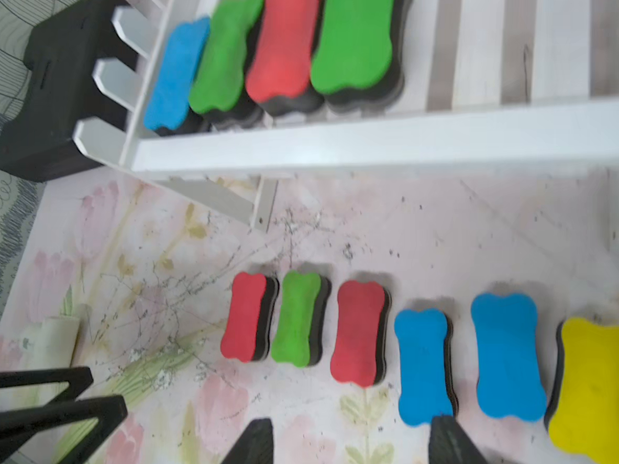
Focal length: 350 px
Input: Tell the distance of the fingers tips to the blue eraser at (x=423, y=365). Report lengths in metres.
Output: 0.155
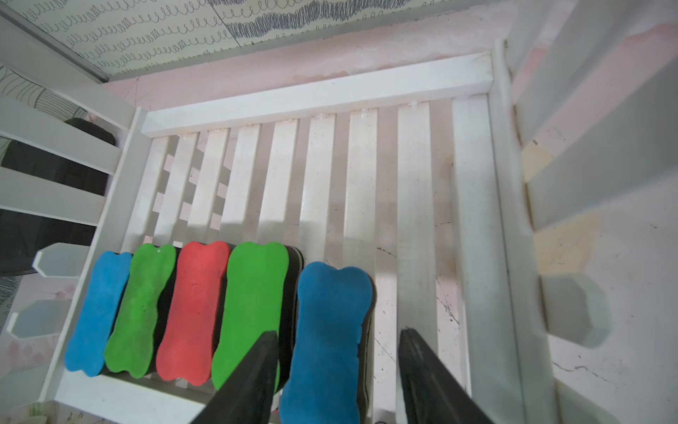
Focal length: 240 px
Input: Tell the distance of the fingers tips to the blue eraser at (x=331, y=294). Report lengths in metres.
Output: 0.023
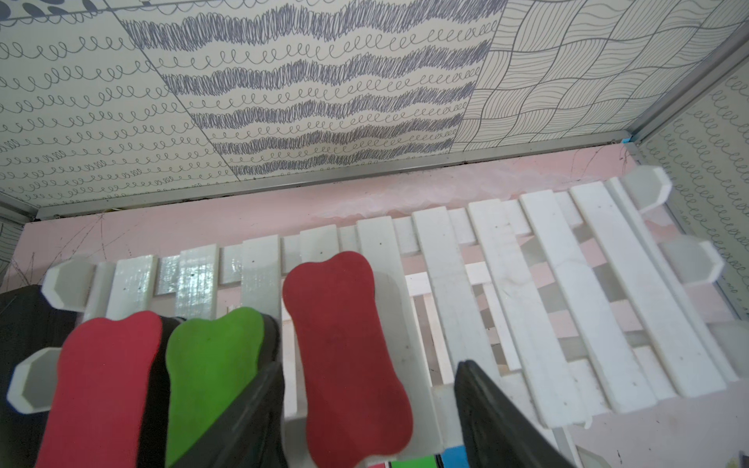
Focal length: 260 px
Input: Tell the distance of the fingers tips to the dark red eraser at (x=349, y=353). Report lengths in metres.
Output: 0.011
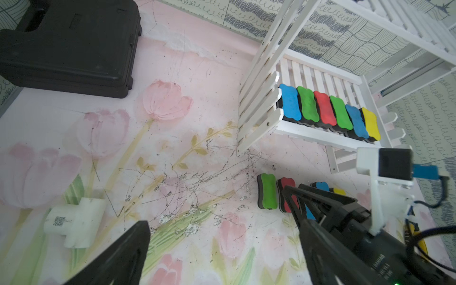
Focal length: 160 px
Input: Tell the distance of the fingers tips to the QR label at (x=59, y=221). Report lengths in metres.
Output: 0.262
